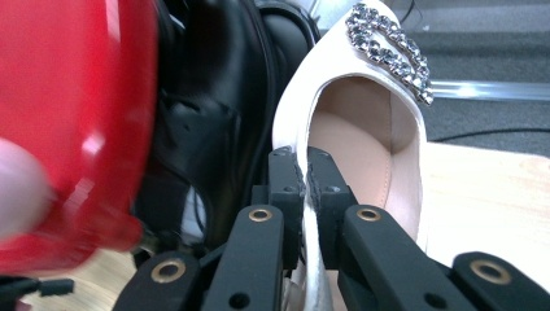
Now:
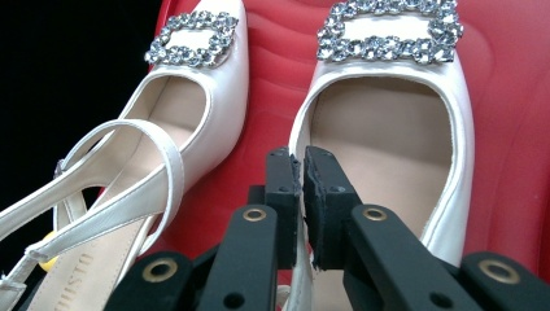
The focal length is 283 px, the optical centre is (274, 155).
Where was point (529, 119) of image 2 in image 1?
out of view
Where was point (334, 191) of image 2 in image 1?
on the gripper
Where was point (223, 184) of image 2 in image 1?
out of view
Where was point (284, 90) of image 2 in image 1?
out of view
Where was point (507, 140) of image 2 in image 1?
out of view
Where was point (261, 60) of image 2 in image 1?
out of view
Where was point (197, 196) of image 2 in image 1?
out of view
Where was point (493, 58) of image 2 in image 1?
out of view
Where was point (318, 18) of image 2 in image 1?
out of view
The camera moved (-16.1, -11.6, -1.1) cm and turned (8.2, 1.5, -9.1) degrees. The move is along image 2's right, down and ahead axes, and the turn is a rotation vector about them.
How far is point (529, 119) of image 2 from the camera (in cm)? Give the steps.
Same point in image 1: out of view, so can't triangulate
Depth by eye ≈ 12.8 cm
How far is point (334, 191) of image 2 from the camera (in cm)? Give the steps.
Same point in image 1: it moves with the camera, so can't triangulate
Depth by eye ≈ 8.0 cm
